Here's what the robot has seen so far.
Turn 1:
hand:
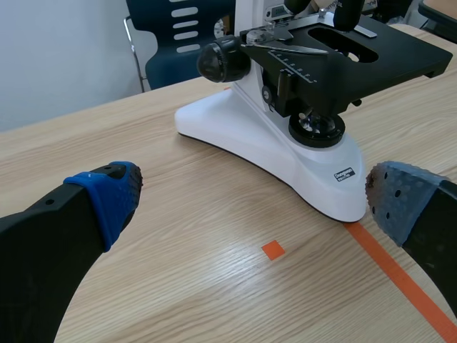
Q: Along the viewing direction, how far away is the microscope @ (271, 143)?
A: 34.3 centimetres
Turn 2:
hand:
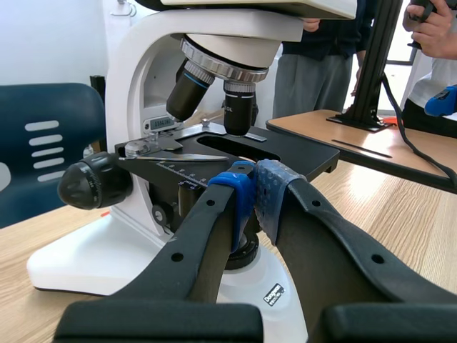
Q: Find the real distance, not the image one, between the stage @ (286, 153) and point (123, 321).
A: 19.9 centimetres
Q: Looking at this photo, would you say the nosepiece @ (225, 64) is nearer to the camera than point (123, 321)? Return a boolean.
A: false
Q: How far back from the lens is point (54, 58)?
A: 156.1 centimetres
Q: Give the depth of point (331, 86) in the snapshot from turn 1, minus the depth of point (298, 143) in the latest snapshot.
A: -4.4 centimetres
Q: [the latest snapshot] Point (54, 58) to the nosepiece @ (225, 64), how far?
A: 179.9 centimetres
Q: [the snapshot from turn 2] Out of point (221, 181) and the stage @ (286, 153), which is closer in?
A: point (221, 181)
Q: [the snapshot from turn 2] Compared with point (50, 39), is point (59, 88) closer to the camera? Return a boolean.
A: true
